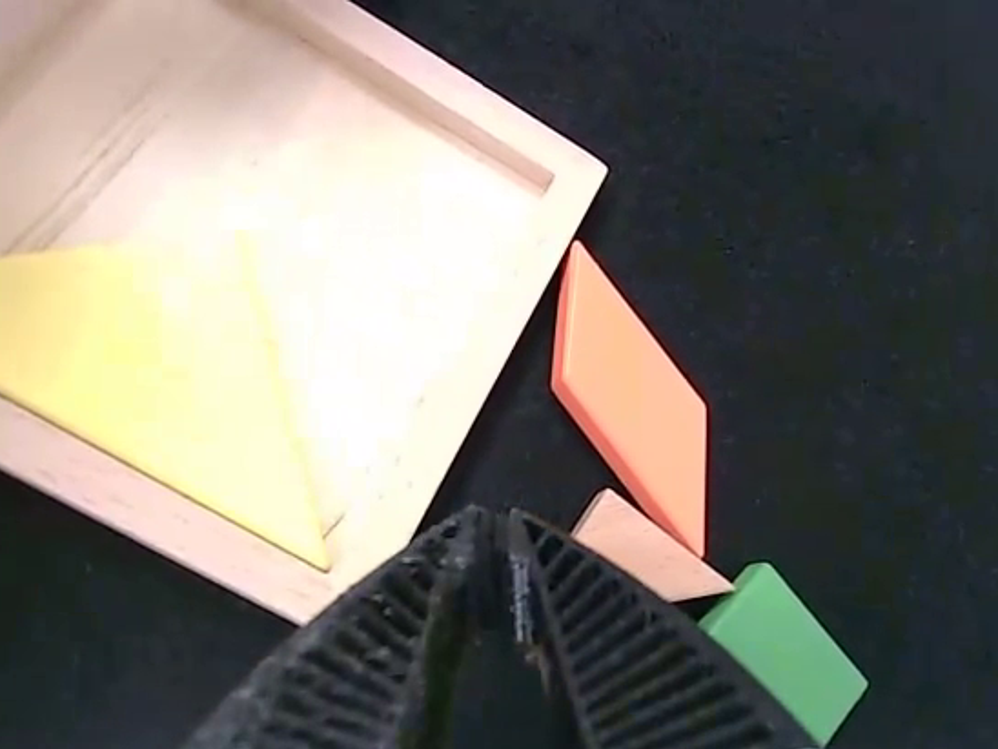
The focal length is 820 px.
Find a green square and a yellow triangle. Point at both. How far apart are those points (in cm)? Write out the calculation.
Green square: pixel (762, 624), depth ≈ 17.1 cm
Yellow triangle: pixel (139, 347), depth ≈ 15.3 cm
Offset in the image plane ≈ 13.1 cm
Depth offset = 17.1 - 15.3 = 1.8 cm
Straight-line distance = √(offset in the image plane² + depth offset²) = √(13.1² + 1.8²) = 13.2 cm
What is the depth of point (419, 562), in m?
0.122
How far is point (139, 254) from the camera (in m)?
0.158
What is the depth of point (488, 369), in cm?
17.3
